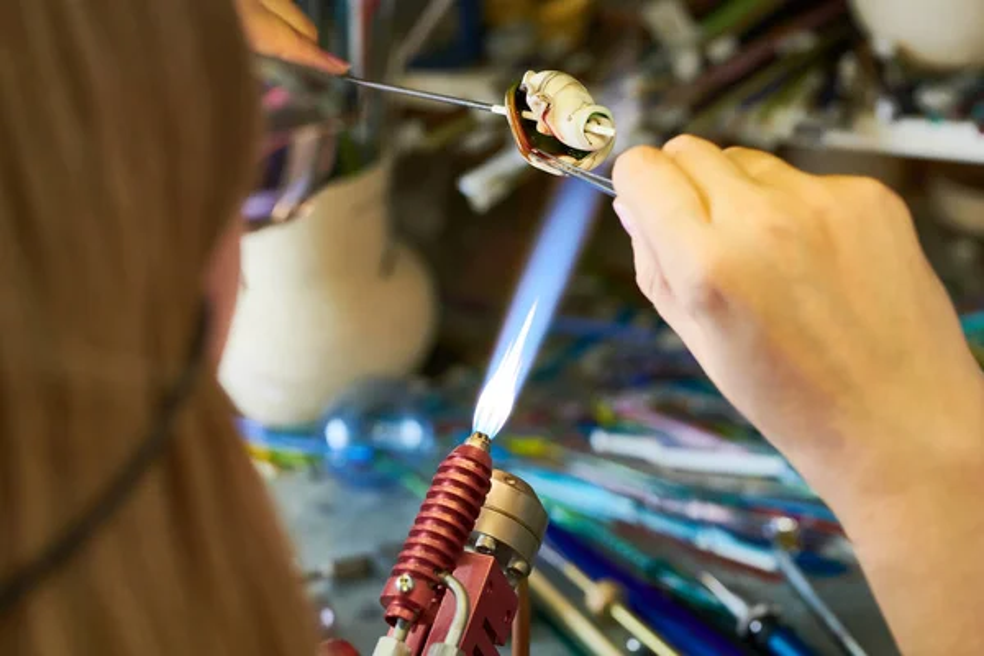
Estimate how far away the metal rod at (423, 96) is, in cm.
43.9
